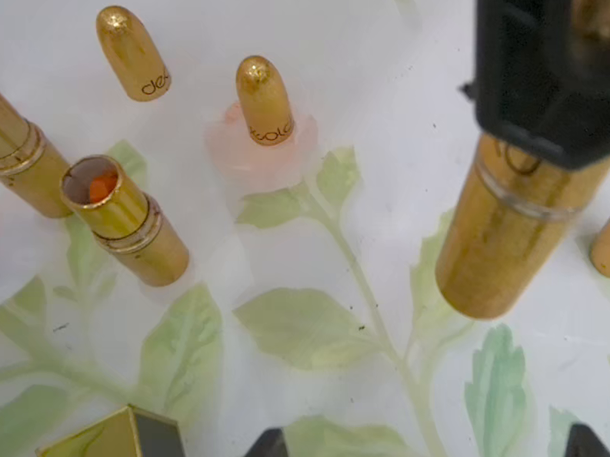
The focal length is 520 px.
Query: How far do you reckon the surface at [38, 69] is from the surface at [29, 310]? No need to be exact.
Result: 11 centimetres
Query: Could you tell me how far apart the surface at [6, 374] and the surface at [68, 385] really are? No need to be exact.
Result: 2 centimetres
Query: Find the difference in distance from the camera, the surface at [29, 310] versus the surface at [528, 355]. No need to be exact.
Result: 4 centimetres
